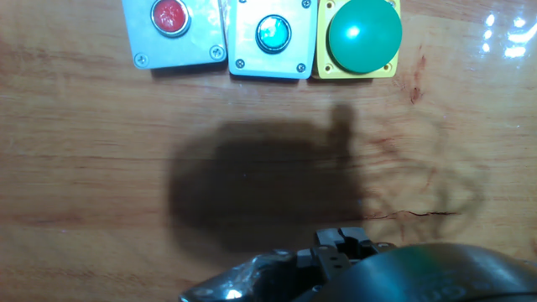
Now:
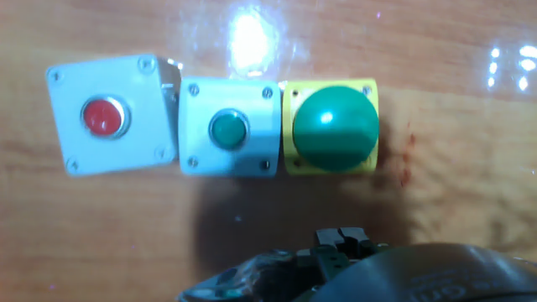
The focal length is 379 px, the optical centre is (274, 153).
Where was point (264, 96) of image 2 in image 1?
[304, 5]
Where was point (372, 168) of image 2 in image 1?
[391, 75]
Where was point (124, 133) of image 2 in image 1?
[186, 32]
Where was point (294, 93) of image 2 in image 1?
[329, 4]
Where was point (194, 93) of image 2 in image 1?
[242, 1]
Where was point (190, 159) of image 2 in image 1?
[238, 61]
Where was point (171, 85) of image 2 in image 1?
out of view
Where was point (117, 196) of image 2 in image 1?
[161, 104]
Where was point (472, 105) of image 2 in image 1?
[476, 31]
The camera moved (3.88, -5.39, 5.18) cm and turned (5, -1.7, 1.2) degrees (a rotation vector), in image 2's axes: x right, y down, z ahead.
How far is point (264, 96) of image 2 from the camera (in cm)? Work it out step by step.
Same point in image 1: (304, 5)
Lens distortion: small
Without the rotation = (304, 5) rotated by (-5, 1.7, -1.2) degrees = (312, 41)
Shift in y = 41 − 96 = -55 px
Pixels from centre = 41 − 153 = -112 px
Depth = (focal length × move down − pixels from centre × move ahead) / shift = (379 × (-5.39) − (-112) × 5.18) / (-55) = (-2042.81 − (-580.16)) / (-55) = -1462.65 / (-55) = 26.6 cm
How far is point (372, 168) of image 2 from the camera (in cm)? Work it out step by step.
Same point in image 1: (391, 75)
Lens distortion: small
Without the rotation = (391, 75) rotated by (-5, 1.7, -1.2) degrees = (400, 106)
Shift in y = 106 − 168 = -62 px
Pixels from centre = 106 − 153 = -47 px
Depth = (focal length × move down − pixels from centre × move ahead) / shift = (379 × (-5.39) − (-47) × 5.18) / (-62) = (-2042.81 − (-243.46)) / (-62) = -1799.35 / (-62) = 29.0 cm
